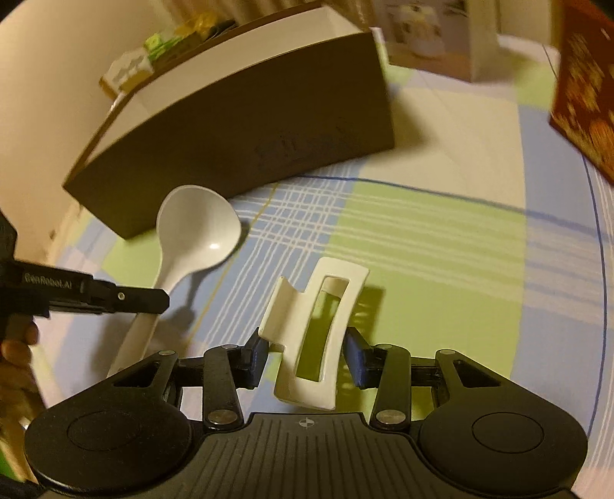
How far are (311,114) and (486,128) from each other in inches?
7.39

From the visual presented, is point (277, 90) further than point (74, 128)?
No

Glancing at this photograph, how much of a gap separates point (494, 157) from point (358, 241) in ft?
0.529

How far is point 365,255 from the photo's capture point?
0.217 meters

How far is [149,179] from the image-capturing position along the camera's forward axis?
253 mm

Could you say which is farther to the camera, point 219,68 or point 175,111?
point 219,68

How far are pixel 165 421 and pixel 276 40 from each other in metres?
0.462

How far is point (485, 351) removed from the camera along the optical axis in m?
0.153

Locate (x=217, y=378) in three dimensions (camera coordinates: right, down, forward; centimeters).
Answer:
(-2.5, 3.3, 7.7)

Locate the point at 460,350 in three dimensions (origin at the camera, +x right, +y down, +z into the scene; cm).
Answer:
(10.2, 5.3, 16.0)

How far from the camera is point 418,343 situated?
17.3 cm

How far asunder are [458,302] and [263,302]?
0.485 feet

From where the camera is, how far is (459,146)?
9.09 inches

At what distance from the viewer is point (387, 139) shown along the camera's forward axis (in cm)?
23.8

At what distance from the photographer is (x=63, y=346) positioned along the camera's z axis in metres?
0.305

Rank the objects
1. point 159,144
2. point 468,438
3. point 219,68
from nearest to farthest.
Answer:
point 468,438 < point 159,144 < point 219,68

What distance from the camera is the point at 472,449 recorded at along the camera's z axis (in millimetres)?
42

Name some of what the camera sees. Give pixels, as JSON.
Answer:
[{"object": "white hair clip", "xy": [316, 334]}]
